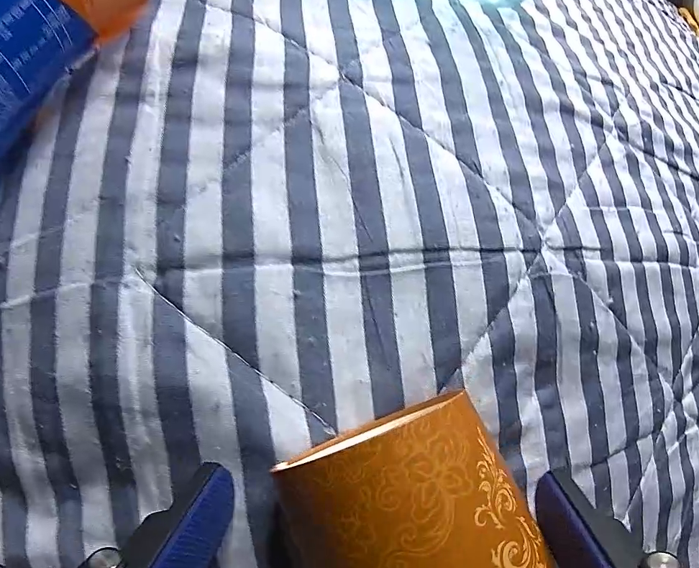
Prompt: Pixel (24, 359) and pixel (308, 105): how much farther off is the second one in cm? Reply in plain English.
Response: Relative to the camera, pixel (308, 105) is deeper than pixel (24, 359) by 4.8 cm.

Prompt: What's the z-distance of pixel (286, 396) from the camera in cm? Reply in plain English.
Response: Pixel (286, 396) appears at a camera distance of 12.6 cm.

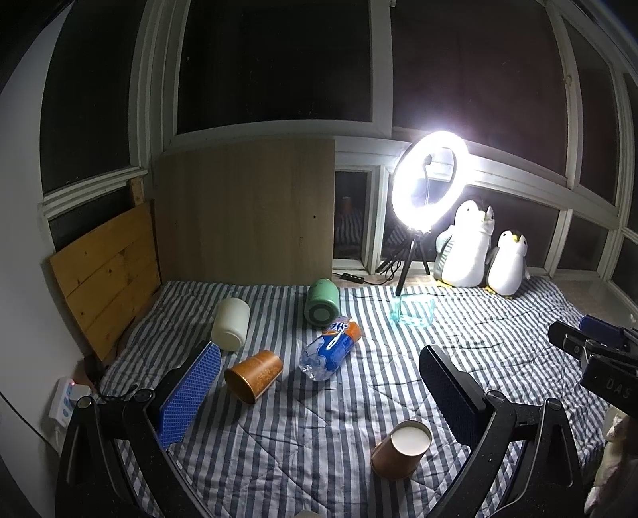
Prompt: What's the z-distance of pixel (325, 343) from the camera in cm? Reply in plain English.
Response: Pixel (325, 343) appears at a camera distance of 41.5 cm.

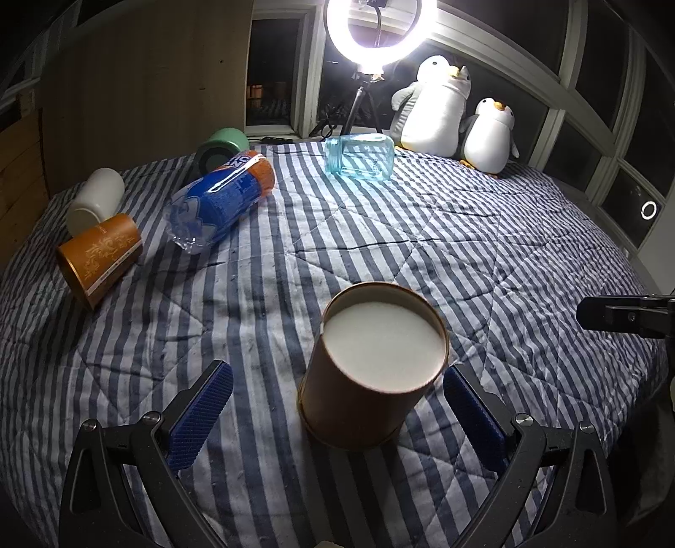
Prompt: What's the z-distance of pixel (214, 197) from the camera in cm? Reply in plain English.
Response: Pixel (214, 197) appears at a camera distance of 20.8 cm.

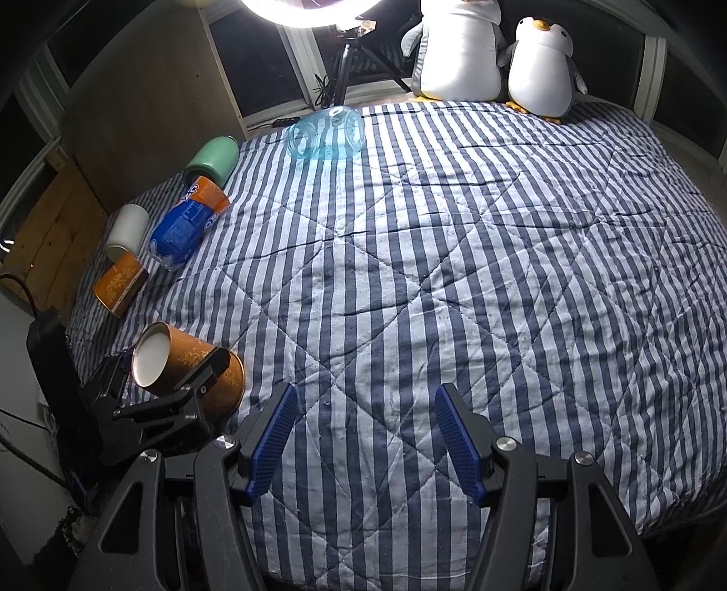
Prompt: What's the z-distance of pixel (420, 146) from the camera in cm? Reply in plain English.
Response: Pixel (420, 146) appears at a camera distance of 32.7 cm.

